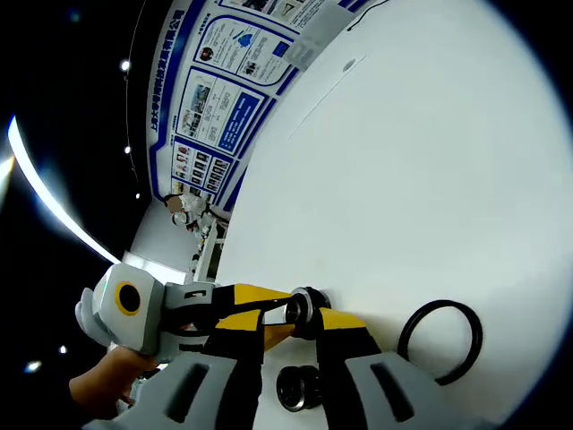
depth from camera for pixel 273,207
0.340 meters
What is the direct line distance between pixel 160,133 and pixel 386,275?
3.289 meters
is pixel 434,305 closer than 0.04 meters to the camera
No
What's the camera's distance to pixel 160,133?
2.218 meters
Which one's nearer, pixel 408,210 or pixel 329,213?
Pixel 408,210
